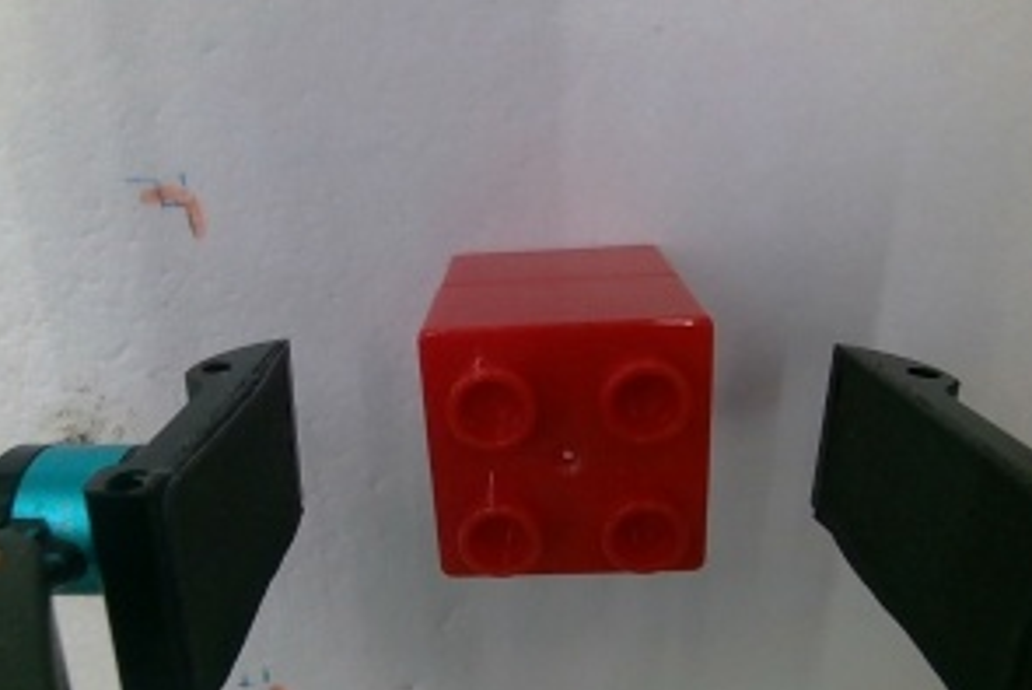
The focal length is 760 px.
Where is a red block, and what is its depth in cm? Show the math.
Pixel: (568, 411)
Endpoints: (425, 415), (709, 407)
Size in the image = √((709 - 425)² + (415 - 407)²) = 284 px
Real size ≈ 3.0 cm
Depth = focal length · real size / size in the image = 760 · 3.0 / 284 = 8.0 cm
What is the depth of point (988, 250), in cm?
11.4
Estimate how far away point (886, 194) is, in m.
0.113
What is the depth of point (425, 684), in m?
0.149
